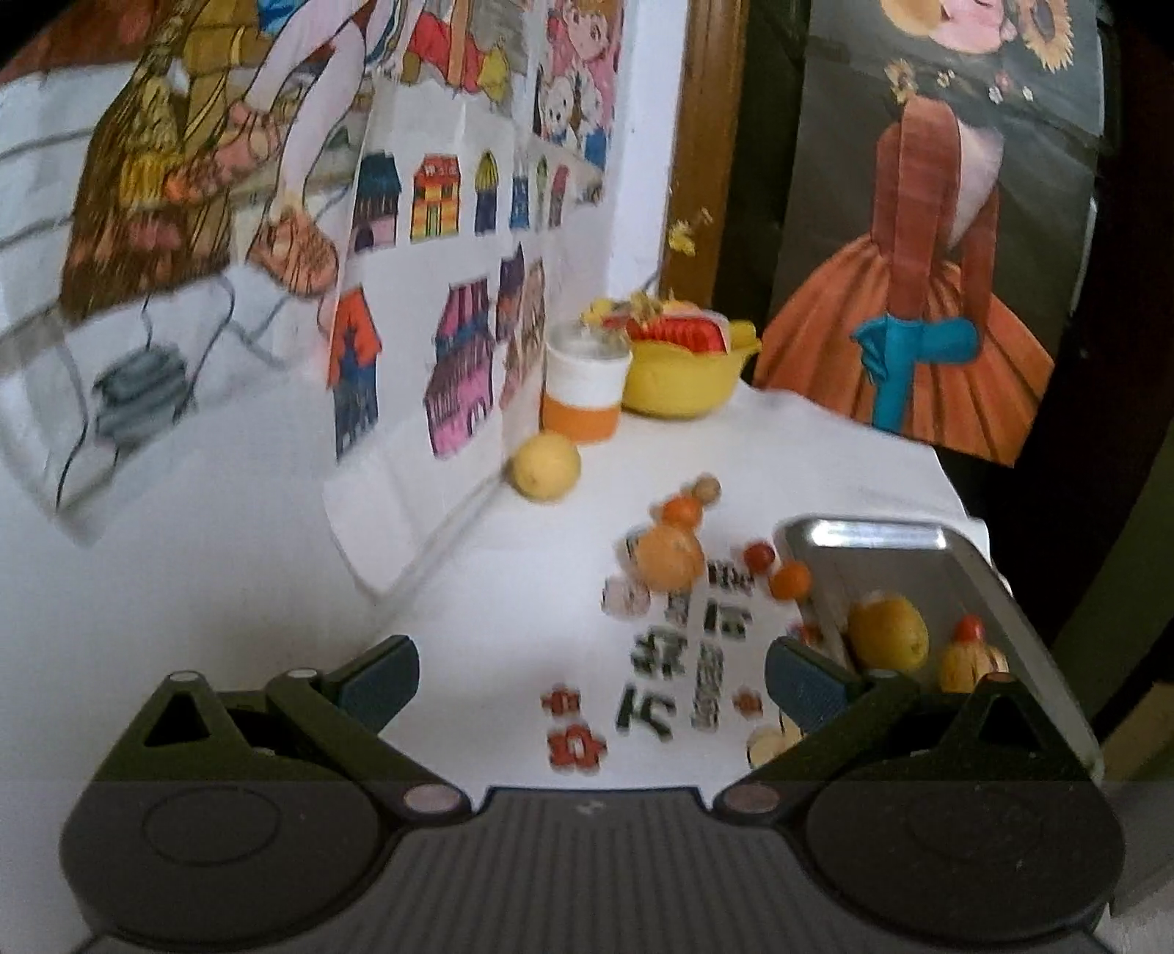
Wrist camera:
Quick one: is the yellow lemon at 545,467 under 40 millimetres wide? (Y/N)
N
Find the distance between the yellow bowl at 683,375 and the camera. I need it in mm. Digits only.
565
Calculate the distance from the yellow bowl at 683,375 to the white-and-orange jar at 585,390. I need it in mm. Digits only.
119
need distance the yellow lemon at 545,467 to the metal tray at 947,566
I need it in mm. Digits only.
379
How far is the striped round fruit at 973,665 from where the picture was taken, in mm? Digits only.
276
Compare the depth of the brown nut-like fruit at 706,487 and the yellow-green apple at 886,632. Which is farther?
brown nut-like fruit
